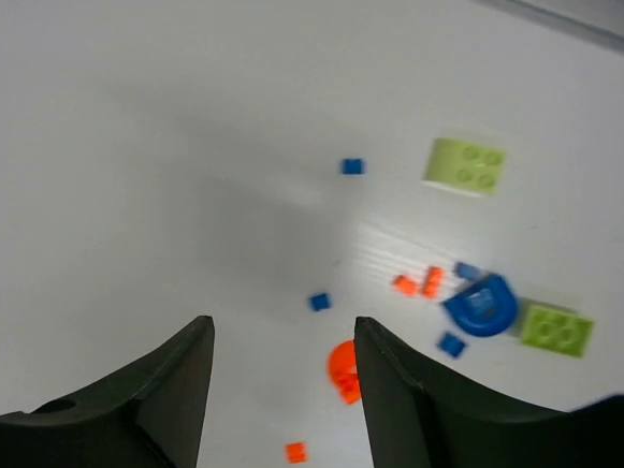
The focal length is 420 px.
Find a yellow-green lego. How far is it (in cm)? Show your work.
Location: (467, 166)
Edges: (430, 159), (500, 175)
Apparent span = sqrt((500 - 430)^2 + (175 - 159)^2) = 72 px
Real span: about 5.1 cm
Distance from the camera = focal length * real span / apparent span = 420 * 5.1 / 72 = 29.8 cm
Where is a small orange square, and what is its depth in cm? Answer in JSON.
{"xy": [298, 455], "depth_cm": 36.1}
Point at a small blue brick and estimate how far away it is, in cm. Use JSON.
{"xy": [450, 344], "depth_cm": 33.5}
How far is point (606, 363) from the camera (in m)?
0.331
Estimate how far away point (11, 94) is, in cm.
33.5
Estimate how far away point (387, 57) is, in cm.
31.1
